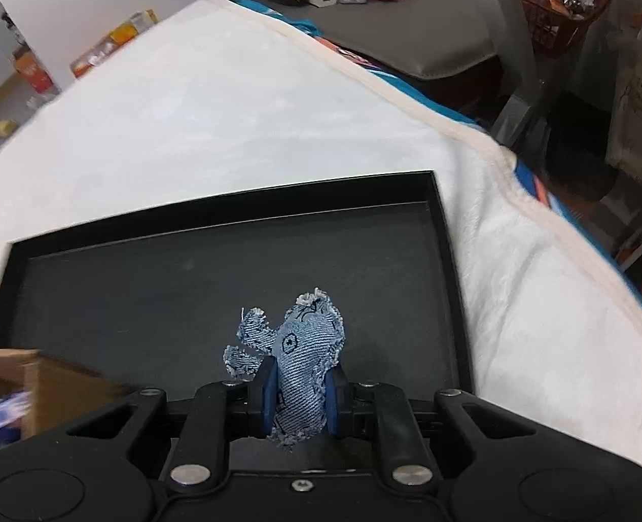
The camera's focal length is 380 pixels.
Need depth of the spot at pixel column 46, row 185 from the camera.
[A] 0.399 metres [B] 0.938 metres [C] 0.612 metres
A
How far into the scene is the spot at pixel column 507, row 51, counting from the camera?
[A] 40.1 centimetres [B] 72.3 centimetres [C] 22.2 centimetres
A
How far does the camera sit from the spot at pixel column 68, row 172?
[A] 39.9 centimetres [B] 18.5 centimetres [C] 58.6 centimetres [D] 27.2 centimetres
A
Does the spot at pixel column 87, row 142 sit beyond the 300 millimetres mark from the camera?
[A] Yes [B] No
A
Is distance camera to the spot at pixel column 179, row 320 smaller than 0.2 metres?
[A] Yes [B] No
B
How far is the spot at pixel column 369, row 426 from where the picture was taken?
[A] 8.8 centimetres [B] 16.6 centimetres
A
